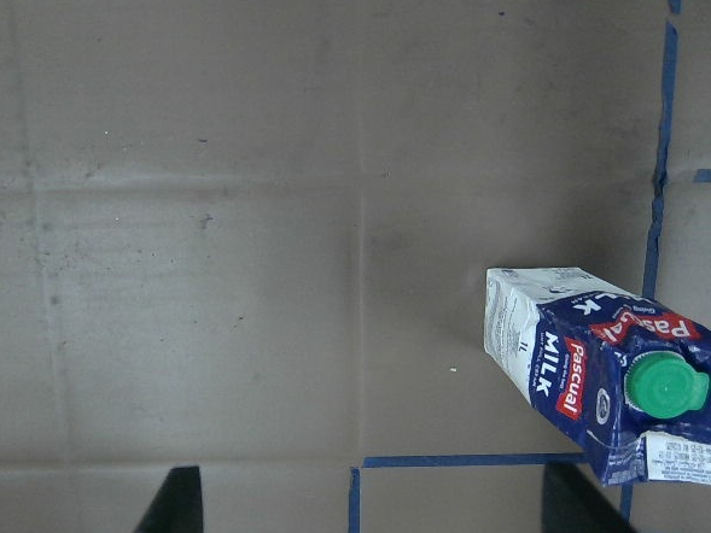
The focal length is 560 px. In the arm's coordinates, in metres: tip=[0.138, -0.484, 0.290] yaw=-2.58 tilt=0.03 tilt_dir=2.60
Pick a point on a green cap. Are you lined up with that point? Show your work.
Green cap: pixel (664, 386)
Where the gripper would land: (340, 302)
Error right in the picture ≈ 0.148 m
Error up in the picture ≈ -0.011 m
Picture right, in the arm's axes = (cos(yaw), sin(yaw)) = (cos(-2.58), sin(-2.58)) = (-0.846, -0.533)
Picture up, in the arm's axes = (-sin(yaw), cos(yaw)) = (0.533, -0.846)
Move = error right · picture right + error up · picture up = 0.148 · (-0.846, -0.533) + (-0.011) · (0.533, -0.846) = (-0.131, -0.070) m
Goal = tip + move = (0.138, -0.484) + (-0.131, -0.070) = (0.007, -0.554) m
Distance to move = √((-0.131)² + (-0.070)²) = 0.149 m
Lined up (within 0.02 m)? 0.149 ≥ 0.02, so no
